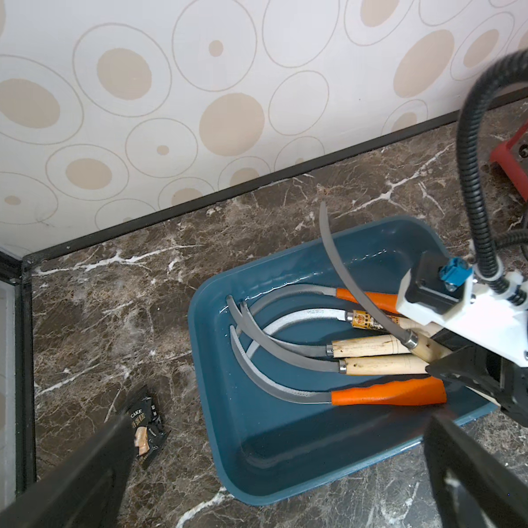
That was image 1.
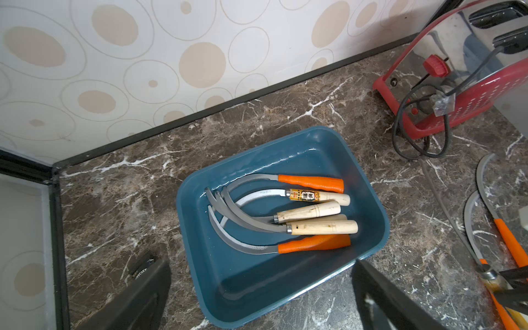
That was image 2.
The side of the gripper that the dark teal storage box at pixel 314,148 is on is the right.
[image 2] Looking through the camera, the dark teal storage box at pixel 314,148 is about 0.440 metres away.
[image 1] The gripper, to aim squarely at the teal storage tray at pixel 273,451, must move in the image down.
